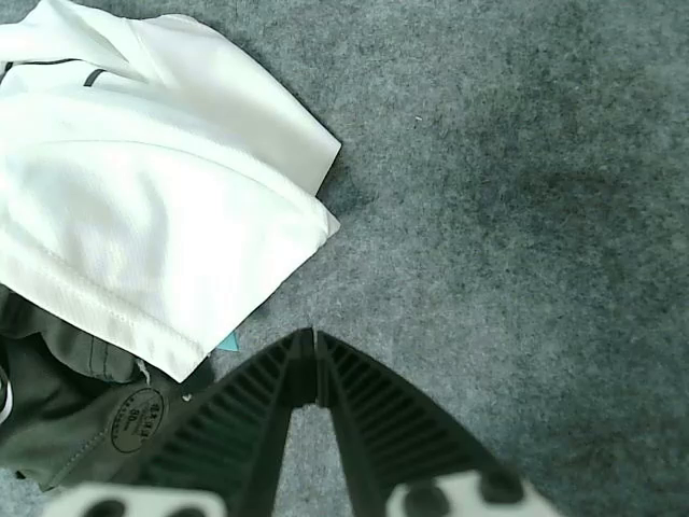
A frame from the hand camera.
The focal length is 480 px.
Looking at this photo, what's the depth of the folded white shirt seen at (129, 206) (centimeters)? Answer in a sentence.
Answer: I'd say 19.3 centimeters.
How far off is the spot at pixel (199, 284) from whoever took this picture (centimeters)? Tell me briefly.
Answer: About 21.1 centimeters.
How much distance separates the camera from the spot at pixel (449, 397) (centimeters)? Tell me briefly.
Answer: 24.6 centimeters from the camera.
